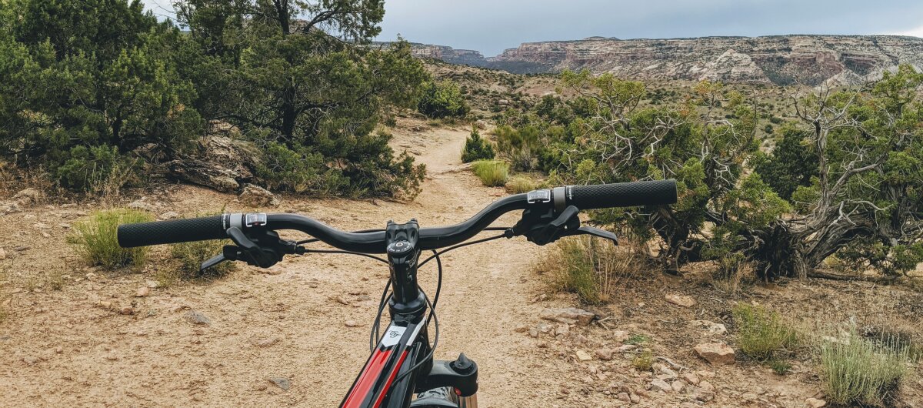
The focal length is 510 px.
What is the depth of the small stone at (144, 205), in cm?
652.9
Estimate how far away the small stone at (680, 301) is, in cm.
488.3
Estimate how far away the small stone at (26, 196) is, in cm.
608.2
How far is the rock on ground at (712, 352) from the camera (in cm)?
387.5
